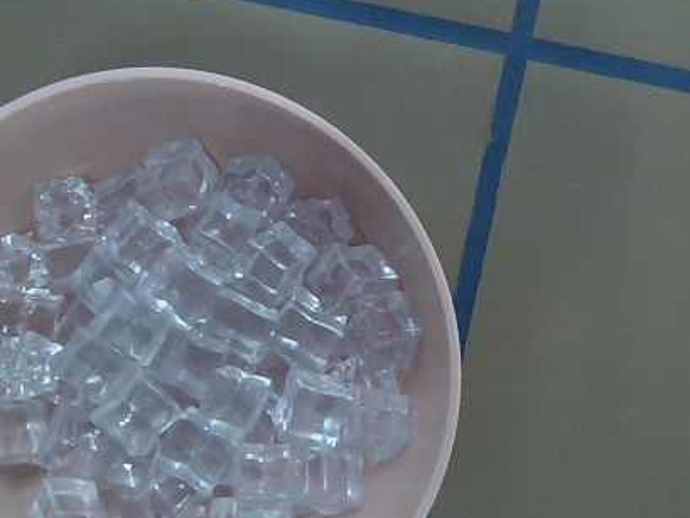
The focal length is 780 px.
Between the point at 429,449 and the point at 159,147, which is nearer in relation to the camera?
the point at 429,449

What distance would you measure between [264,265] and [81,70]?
138 mm

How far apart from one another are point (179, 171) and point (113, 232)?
0.03 meters

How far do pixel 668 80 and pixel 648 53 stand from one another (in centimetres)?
1.5

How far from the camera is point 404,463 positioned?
0.935 ft

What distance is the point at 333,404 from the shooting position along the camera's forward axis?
287 mm

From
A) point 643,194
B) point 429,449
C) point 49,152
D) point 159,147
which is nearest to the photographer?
point 429,449

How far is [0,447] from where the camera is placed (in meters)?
0.30

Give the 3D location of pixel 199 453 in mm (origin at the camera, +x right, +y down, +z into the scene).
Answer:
(-55, 74, 293)

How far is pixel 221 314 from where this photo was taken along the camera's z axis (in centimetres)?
29.4

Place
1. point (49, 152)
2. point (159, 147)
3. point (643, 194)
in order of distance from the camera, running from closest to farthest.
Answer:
point (49, 152), point (159, 147), point (643, 194)

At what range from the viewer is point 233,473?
0.963 feet

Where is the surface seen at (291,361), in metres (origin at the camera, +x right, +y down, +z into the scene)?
(-0.021, 0.039, 0.296)

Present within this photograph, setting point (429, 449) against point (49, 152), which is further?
point (49, 152)

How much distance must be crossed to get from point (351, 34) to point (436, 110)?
0.05 m

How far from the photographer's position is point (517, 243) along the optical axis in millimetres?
351

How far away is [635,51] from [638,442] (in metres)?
0.18

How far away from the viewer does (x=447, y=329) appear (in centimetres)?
25.4

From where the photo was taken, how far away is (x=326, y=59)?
0.36 m

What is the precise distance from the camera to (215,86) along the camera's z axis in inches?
10.28

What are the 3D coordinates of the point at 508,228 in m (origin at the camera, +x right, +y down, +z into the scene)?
(0.074, -0.014, 0.352)

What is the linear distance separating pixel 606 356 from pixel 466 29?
0.16m

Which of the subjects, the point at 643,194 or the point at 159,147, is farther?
the point at 643,194
